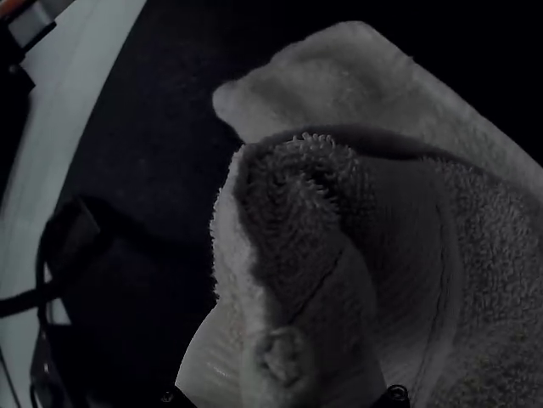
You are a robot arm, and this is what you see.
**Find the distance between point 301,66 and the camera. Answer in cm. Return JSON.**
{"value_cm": 23.1}

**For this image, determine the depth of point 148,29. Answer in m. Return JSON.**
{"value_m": 0.404}

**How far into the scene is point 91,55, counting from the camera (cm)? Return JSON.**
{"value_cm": 53.2}

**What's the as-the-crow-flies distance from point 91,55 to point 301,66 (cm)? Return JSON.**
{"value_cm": 41.4}

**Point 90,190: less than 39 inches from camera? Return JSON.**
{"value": true}

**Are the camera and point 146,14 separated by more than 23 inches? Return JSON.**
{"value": false}

